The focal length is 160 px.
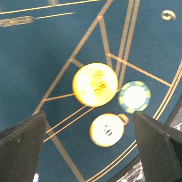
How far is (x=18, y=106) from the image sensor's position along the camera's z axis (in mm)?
188

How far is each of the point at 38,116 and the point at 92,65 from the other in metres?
0.090

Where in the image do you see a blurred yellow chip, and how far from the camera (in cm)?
[95, 84], 19.1 cm

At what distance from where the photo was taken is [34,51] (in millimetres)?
185

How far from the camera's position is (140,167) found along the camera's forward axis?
0.220 m

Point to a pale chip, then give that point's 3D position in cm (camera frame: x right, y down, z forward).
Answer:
(107,130), at (2.0, 4.9, 20.3)

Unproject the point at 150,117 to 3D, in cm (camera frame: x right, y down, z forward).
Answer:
(4.4, 2.0, 12.0)

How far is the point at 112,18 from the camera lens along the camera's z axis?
0.634ft

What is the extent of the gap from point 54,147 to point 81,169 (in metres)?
0.045

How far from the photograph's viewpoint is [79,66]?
193mm

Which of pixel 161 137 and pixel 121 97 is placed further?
pixel 121 97

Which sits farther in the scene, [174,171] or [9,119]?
[9,119]

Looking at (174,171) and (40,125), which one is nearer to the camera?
(174,171)

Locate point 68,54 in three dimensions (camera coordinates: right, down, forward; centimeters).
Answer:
(-2.6, -4.3, 19.0)

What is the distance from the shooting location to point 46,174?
199mm

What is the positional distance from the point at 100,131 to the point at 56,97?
68 millimetres

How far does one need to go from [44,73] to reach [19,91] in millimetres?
35

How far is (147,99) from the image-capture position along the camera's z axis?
20.7cm

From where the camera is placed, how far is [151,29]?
0.200 meters

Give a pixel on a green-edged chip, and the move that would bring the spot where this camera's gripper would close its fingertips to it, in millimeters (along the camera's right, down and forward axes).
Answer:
(134,96), offset (55, -13, 55)
